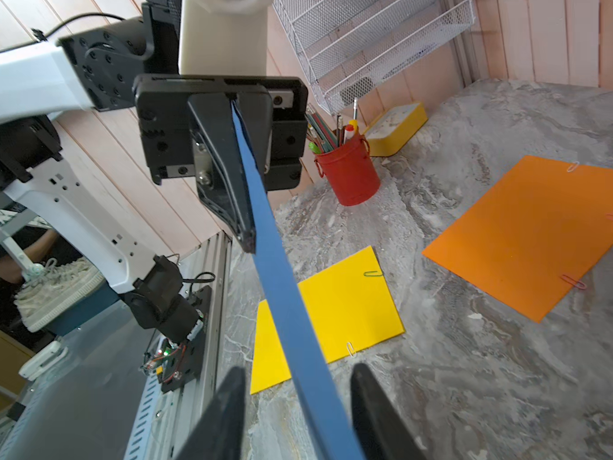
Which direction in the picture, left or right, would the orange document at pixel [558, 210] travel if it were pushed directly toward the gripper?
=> Left
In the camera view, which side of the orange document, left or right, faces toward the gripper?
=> Left
